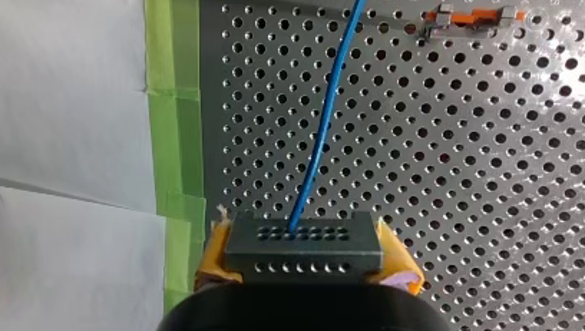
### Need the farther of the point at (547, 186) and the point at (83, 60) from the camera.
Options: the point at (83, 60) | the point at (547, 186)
the point at (83, 60)

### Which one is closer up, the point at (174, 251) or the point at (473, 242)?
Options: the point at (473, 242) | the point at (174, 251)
the point at (473, 242)

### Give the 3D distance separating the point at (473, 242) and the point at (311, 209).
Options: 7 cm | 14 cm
14 cm

